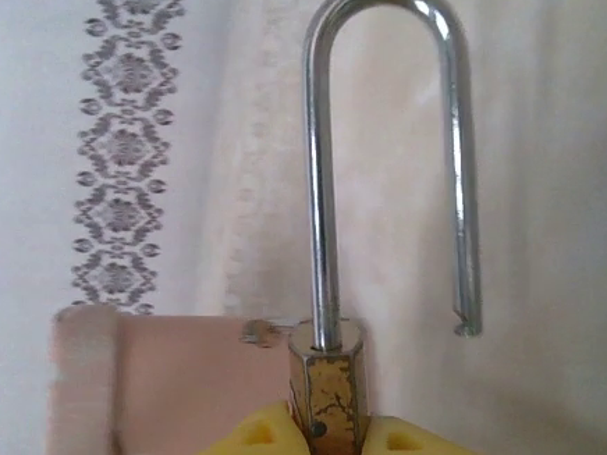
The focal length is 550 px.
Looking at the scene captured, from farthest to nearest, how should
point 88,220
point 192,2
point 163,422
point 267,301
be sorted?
1. point 88,220
2. point 192,2
3. point 267,301
4. point 163,422

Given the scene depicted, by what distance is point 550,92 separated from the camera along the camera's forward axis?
0.328ft

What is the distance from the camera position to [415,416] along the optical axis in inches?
5.32

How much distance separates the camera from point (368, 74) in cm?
17.8

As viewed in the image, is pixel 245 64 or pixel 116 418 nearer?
pixel 116 418

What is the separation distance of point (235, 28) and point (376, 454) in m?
0.374

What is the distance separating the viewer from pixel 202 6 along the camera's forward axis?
433 millimetres

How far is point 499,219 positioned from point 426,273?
30mm

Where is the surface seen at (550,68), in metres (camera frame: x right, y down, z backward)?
(0.046, -0.029, -0.100)

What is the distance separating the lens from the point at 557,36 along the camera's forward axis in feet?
0.326

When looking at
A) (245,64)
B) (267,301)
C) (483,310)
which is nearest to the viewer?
(483,310)

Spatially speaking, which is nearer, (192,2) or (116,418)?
(116,418)

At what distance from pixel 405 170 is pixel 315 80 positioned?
7.0 centimetres

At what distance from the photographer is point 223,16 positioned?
43.9 cm

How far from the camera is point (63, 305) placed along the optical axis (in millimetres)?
488

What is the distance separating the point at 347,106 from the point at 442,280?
0.282ft

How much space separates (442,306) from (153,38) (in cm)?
37.7

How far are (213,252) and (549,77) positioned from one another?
1.134ft

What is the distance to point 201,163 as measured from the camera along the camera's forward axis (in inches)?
18.71

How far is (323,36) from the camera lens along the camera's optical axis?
3.26 inches

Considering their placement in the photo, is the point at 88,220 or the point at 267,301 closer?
the point at 267,301

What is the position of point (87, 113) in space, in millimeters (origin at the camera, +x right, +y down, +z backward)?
(-171, -90, -439)

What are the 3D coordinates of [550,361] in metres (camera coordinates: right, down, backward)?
(0.044, 0.024, -0.095)
